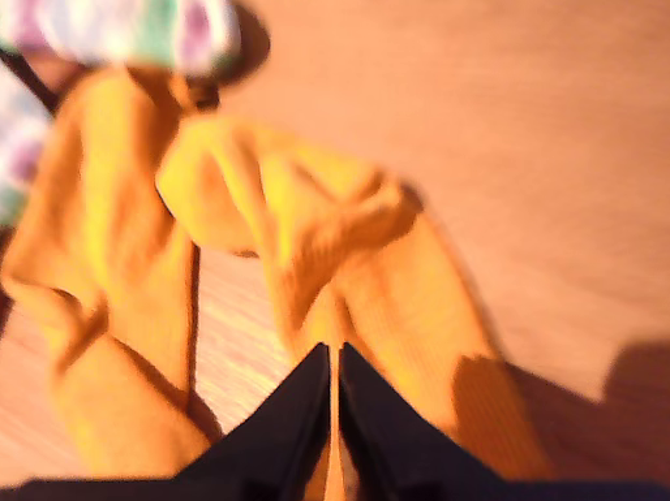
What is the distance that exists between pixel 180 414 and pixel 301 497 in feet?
0.455

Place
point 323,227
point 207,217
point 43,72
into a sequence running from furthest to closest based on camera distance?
point 43,72
point 207,217
point 323,227

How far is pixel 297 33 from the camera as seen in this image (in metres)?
0.283

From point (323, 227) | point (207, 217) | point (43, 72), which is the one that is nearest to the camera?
point (323, 227)

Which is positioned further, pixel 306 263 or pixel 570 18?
pixel 570 18

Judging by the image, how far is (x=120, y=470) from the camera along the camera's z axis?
0.204 m

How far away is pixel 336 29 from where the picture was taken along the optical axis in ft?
0.915

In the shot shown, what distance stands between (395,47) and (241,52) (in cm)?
7.6

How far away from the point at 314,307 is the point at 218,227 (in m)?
0.053

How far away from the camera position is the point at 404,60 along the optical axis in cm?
26.5

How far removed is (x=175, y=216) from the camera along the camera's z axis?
0.246 meters

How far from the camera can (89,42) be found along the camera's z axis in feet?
0.858

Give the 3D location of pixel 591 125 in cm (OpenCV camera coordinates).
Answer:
(10.1, -5.0, 23.5)

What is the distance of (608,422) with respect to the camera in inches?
7.84

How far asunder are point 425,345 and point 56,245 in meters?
0.154

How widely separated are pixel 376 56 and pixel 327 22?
1.29 inches

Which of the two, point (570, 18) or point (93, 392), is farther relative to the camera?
point (570, 18)

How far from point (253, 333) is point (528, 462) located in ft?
0.362

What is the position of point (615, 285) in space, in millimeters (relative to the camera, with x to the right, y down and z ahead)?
(100, 12, 213)

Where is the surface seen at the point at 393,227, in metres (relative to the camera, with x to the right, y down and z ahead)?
(0.021, -0.009, 0.215)

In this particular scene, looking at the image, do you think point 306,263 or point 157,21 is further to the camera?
point 157,21

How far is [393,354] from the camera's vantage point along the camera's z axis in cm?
20.8

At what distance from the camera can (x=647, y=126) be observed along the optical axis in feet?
0.755
